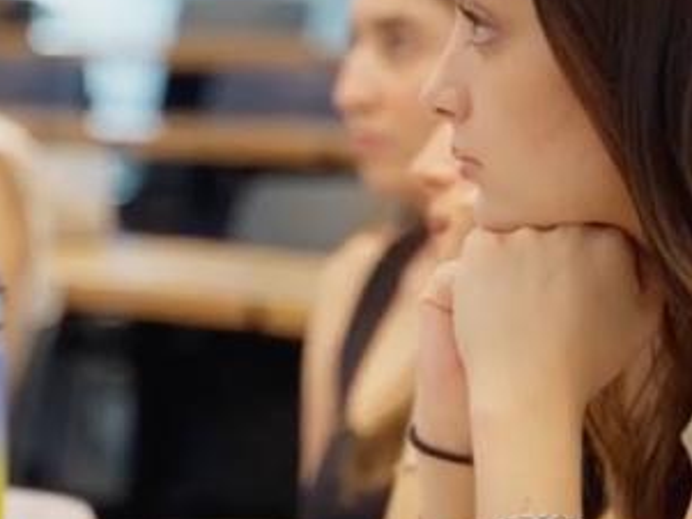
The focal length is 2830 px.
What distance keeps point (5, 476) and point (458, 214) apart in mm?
370

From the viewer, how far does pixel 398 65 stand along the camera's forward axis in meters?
2.82

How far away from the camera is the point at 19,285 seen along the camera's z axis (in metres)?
3.20

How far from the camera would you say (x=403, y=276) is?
283 centimetres

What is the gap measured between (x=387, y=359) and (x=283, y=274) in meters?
2.42

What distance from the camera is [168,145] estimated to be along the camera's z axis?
275 inches

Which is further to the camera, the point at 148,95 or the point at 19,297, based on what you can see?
the point at 148,95

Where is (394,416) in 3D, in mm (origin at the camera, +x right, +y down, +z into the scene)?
(44, 143, 2570)

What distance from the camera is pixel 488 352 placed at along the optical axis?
165 cm

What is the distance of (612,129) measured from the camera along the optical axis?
156 cm

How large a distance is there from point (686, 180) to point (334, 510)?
1.19 metres

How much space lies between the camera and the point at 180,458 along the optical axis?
18.7 ft

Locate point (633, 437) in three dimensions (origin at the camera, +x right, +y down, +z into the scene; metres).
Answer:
(0.17, 0.11, 1.73)

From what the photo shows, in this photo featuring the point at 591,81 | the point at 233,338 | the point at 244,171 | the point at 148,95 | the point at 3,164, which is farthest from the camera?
the point at 148,95

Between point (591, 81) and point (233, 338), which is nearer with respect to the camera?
point (591, 81)

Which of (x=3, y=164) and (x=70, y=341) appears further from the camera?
(x=70, y=341)

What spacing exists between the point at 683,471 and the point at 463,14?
0.31m

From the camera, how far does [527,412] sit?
63.5 inches

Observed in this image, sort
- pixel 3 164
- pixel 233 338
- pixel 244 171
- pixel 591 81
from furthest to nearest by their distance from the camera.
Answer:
1. pixel 244 171
2. pixel 233 338
3. pixel 3 164
4. pixel 591 81

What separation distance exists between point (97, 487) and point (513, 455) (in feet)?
14.6

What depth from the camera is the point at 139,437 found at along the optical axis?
578cm

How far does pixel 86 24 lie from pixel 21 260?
6.49 meters

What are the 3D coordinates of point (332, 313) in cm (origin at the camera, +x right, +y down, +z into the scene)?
(-1, 6, 297)
